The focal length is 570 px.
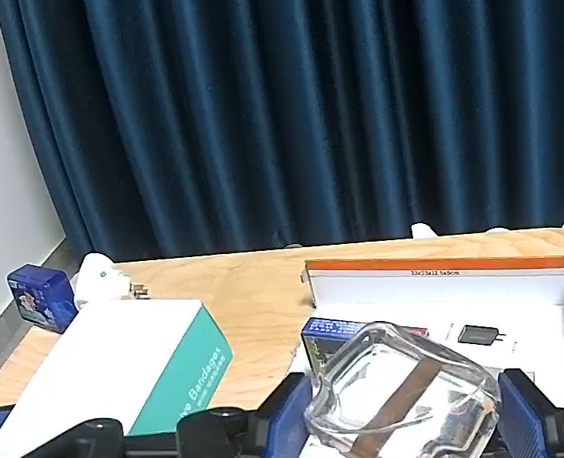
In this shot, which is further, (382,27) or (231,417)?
(382,27)

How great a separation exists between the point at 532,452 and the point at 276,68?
102.3 cm

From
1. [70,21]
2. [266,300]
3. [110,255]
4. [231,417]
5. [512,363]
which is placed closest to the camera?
[231,417]

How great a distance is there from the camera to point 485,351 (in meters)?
0.363

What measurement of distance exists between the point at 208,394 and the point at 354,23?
0.868 m

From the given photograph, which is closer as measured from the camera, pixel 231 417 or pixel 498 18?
pixel 231 417

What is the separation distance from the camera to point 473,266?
0.427 m

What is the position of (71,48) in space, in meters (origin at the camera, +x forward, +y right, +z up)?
(1.075, -0.446, 0.362)

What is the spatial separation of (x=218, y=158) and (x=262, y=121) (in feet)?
0.370

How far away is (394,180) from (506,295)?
2.154 feet

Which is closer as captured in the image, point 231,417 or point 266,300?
point 231,417

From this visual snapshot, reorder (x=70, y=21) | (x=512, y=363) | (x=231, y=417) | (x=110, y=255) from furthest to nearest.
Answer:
(x=110, y=255)
(x=70, y=21)
(x=512, y=363)
(x=231, y=417)

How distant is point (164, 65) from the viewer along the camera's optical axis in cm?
108.9

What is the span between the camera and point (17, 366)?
546mm

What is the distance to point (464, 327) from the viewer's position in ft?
1.278

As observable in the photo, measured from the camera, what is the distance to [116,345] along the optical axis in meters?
0.209

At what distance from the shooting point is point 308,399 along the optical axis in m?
0.125

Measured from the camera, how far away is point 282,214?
1.194 meters

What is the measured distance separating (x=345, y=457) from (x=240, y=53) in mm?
1023

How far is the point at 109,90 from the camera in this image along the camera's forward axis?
3.598ft

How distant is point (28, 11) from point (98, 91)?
237 millimetres

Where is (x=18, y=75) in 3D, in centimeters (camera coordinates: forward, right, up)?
(106.4, -56.3, 31.3)

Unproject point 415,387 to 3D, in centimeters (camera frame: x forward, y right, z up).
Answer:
(12.7, 3.1, -3.7)
